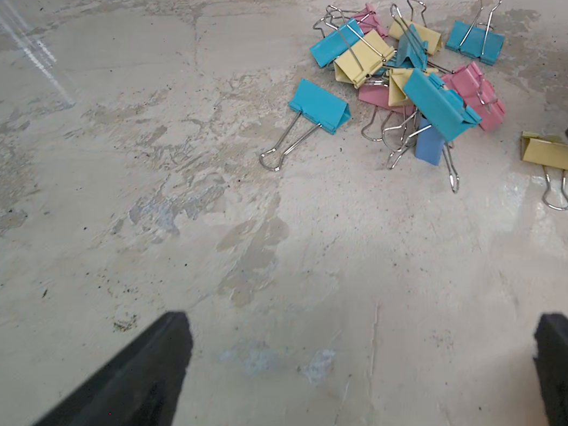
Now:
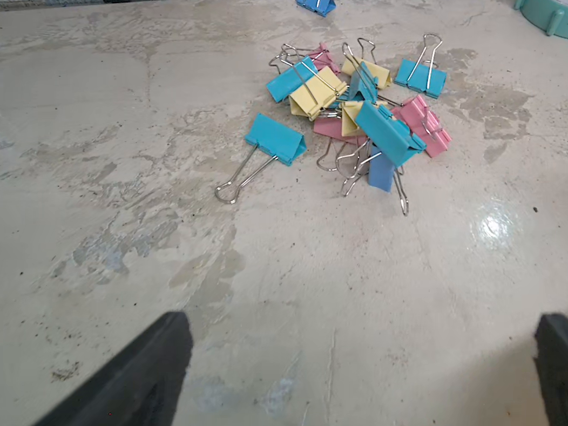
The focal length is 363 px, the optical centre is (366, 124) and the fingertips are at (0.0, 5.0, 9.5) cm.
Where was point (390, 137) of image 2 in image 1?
[442, 109]
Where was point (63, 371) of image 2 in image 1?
[123, 323]
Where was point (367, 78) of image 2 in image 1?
[416, 42]
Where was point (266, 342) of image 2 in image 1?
[309, 311]
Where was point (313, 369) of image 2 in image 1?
[355, 342]
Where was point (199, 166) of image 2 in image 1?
[244, 131]
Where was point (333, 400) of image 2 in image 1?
[375, 376]
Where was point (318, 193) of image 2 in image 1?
[362, 163]
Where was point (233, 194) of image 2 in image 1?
[277, 161]
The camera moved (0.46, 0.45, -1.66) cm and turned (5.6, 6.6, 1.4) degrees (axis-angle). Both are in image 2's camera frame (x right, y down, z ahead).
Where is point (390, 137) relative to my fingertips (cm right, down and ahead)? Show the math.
In image 1: (442, 109)
Lens distortion: small
Without the rotation = (442, 109) rotated by (-5.6, -6.6, -1.4) degrees = (399, 143)
Disparity in x = 399 - 390 = 9 px, too small to triangulate
Estimated depth: about 26.5 cm
Right of the camera = (x - centre x) * depth / focal length = (390 - 366) * 26.5 / 363 = 1.8 cm
Down from the camera = (y - centre y) * depth / focal length = (137 - 124) * 26.5 / 363 = 0.9 cm
Offset = (right, down, depth) - fingertips = (1.8, 0.9, 26.5) - (0.0, 5.0, 9.5) = (1.8, -4.1, 17.0) cm
Would the fingertips close on that exact spot? no
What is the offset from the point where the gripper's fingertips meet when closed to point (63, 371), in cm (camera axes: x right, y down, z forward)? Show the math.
In image 1: (123, 323)
Lens distortion: small
Without the rotation = (123, 323) rotated by (-5.6, -6.6, -1.4) degrees = (44, 402)
Disparity in y = 402 - 371 = 31 px
Pixels from centre = 402 - 124 = 278 px
Depth = (focal length * move down - pixels from centre * move ahead) / disparity = (363 * 0.45 - 278 * (-1.66)) / 31 = (163.35 - (-461.48)) / 31 = 624.83 / 31 = 20.2 cm
Right of the camera: about -16.9 cm
Down from the camera: about 13.0 cm
Offset = (right, down, depth) - fingertips = (-16.9, 13.0, 20.2) - (0.0, 5.0, 9.5) = (-16.9, 8.0, 10.7) cm
Would the fingertips close on that exact spot? no
